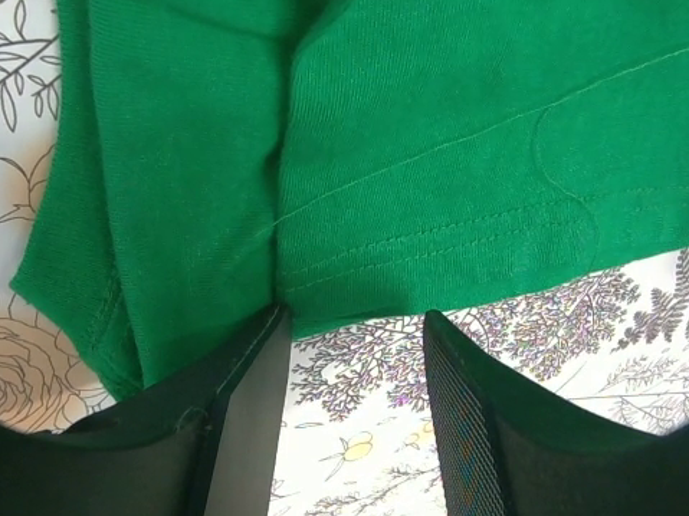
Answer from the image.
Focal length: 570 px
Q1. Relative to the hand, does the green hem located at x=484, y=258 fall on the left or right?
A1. right

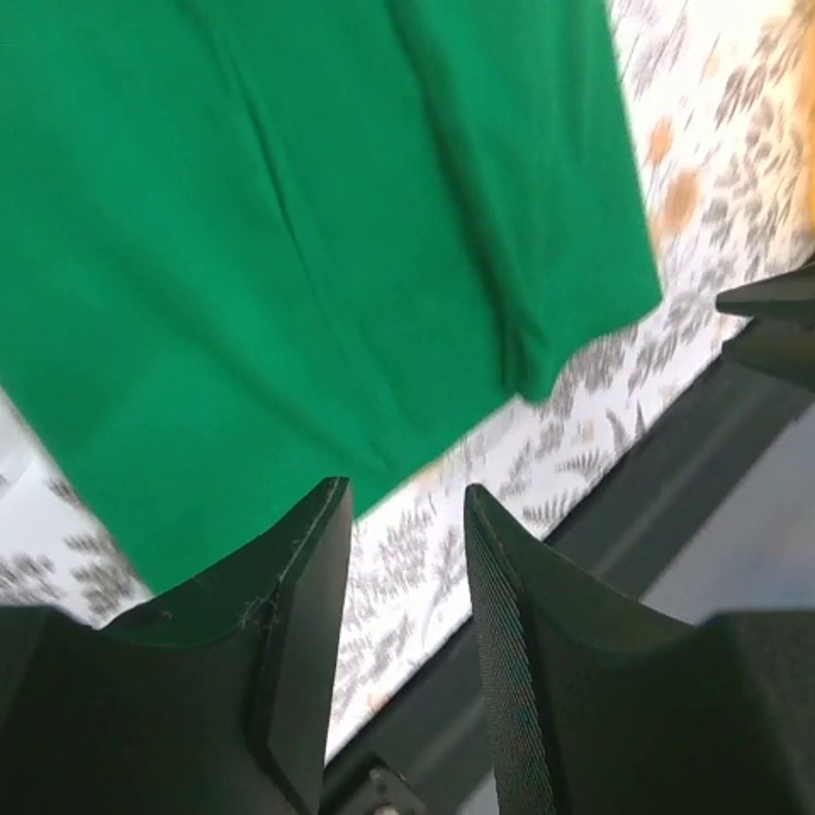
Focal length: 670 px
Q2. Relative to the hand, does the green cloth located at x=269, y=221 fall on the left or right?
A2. left

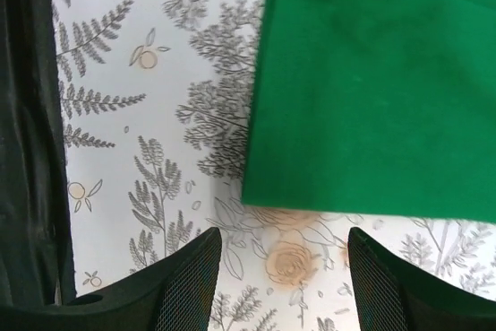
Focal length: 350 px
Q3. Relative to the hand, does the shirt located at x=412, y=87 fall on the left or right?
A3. right

